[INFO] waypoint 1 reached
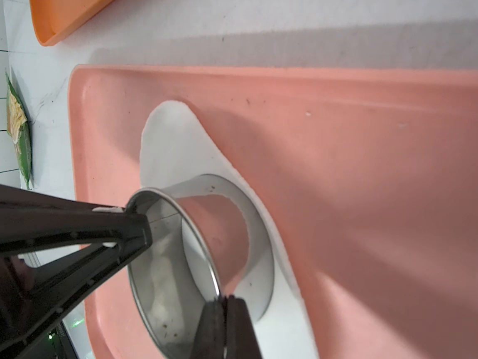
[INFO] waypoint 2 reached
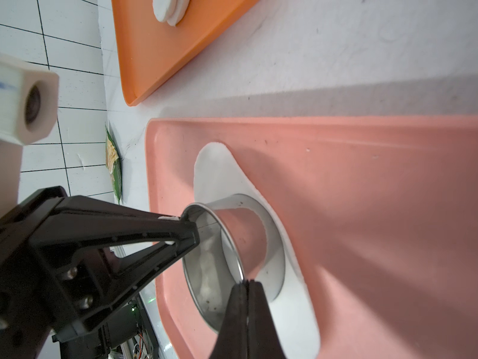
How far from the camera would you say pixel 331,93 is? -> 0.086 meters
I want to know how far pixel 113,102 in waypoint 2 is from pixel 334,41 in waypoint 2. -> 0.491 meters
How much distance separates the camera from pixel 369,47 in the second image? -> 0.074 meters
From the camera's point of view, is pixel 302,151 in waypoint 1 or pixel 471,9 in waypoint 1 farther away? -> pixel 302,151 in waypoint 1
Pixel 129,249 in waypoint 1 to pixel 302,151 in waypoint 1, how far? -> 0.088 meters
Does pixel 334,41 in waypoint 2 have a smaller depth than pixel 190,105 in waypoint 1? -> yes
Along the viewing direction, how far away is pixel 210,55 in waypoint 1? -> 0.126 meters
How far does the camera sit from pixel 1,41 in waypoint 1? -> 0.472 meters
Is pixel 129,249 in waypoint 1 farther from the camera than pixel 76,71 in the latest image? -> no
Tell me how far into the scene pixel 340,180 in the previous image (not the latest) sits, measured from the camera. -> 0.098 meters
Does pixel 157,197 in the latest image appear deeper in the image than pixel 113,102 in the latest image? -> no
